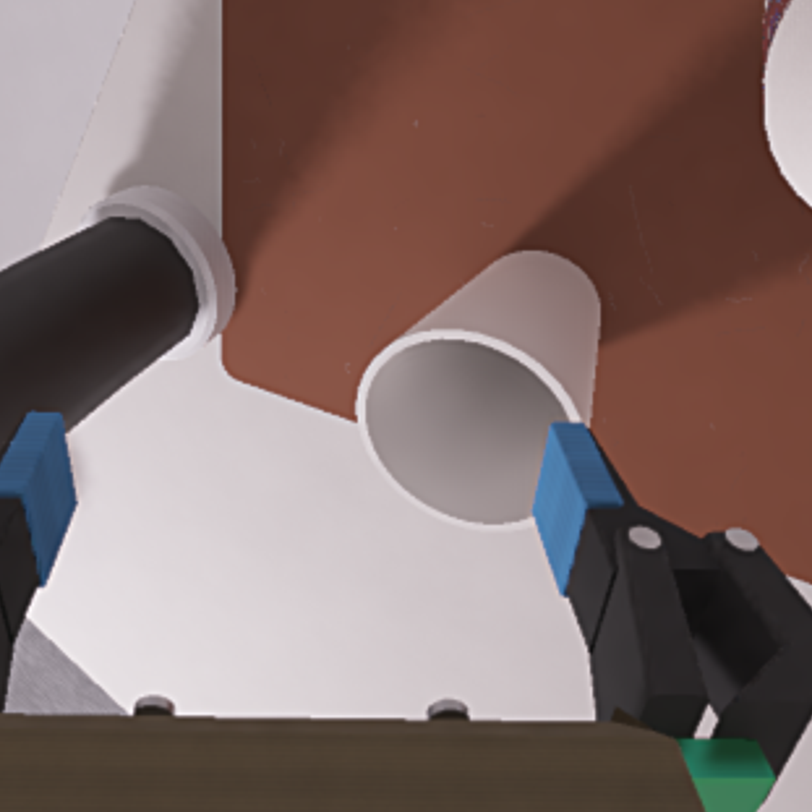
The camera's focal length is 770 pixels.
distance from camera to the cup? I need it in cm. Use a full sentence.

The range from the camera to the cup is 30.8 centimeters.

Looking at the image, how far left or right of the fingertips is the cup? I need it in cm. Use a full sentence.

The arm's lateral step to align the jaws with the cup is 6.6 centimeters right.

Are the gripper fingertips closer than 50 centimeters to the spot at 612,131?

yes

